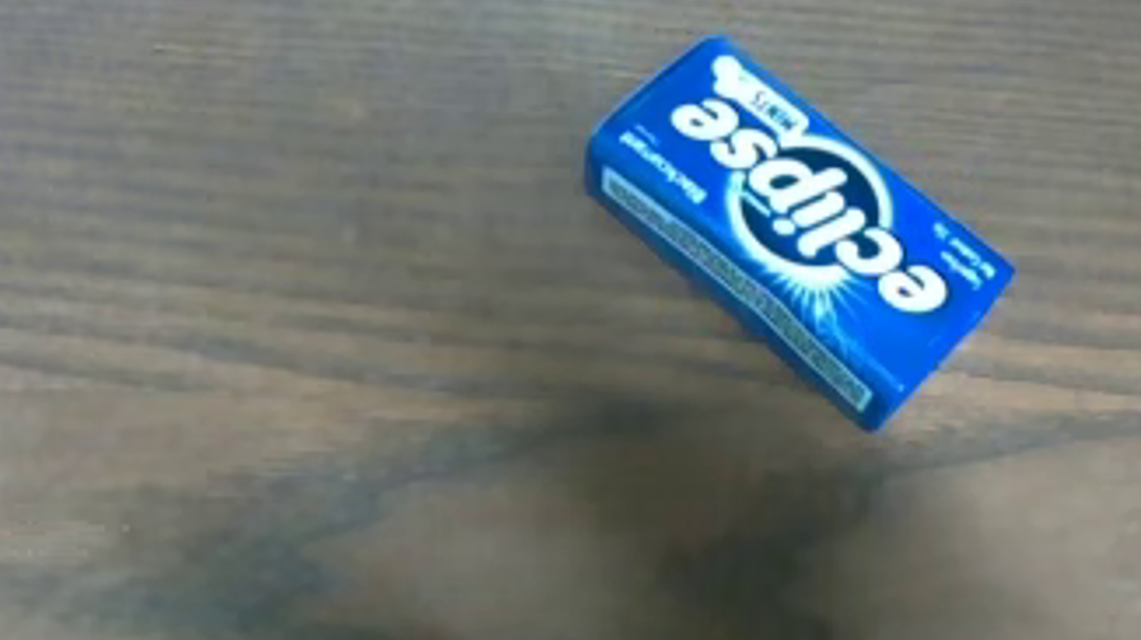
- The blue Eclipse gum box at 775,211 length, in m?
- Approximately 0.077 meters.
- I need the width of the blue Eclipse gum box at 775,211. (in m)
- Probably around 0.039 meters.
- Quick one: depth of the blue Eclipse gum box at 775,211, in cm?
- Roughly 20.9 centimeters from the viewpoint.
